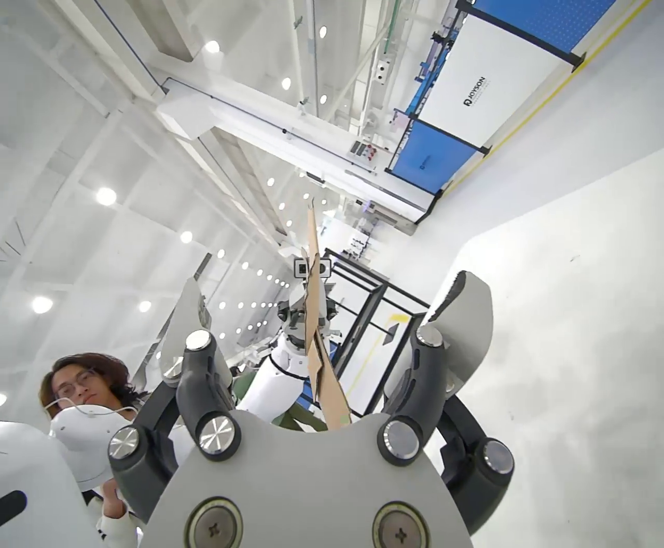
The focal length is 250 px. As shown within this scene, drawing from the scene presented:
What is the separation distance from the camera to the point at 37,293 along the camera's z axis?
2.451m

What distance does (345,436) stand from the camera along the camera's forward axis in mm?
60

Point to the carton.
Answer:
(316, 363)

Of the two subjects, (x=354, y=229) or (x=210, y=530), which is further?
(x=354, y=229)

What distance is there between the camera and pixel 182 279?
14.049 feet

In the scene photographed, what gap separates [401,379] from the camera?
3.20 inches

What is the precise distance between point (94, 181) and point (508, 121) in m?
4.874

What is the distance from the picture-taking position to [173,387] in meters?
0.084

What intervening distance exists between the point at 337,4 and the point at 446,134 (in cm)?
310.3

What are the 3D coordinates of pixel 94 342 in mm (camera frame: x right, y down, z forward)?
(-2967, 895, 3253)

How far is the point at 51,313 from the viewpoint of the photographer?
2638 mm

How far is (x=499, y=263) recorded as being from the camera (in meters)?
0.463

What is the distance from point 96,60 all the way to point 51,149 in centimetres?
98.9

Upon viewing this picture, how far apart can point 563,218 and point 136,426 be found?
1.729 ft

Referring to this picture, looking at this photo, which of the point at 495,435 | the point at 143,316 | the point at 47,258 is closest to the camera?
the point at 495,435

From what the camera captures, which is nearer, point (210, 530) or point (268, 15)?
point (210, 530)

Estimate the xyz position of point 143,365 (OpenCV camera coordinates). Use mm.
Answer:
(-2957, 1539, 4202)

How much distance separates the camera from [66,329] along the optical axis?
2.852 metres
